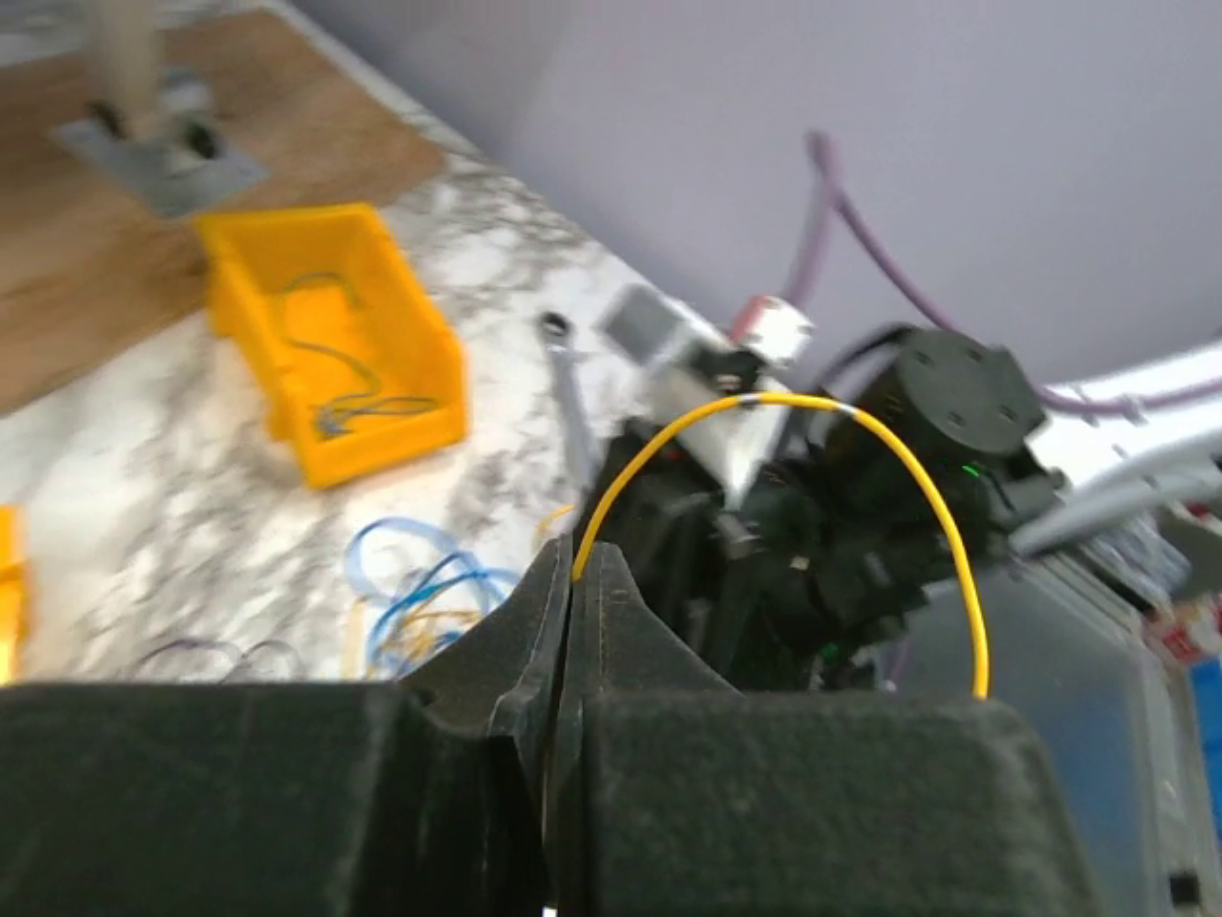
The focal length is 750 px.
Looking at the wrench and the yellow bin at column 340, row 335, what sits nearer the lens is the yellow bin.
The real width of the yellow bin at column 340, row 335 is roughly 12.4 cm.
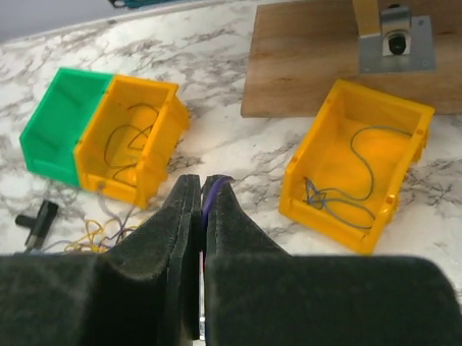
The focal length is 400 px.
The real width of the small yellow plastic bin at column 367, row 132 is roughly 11.7 cm.
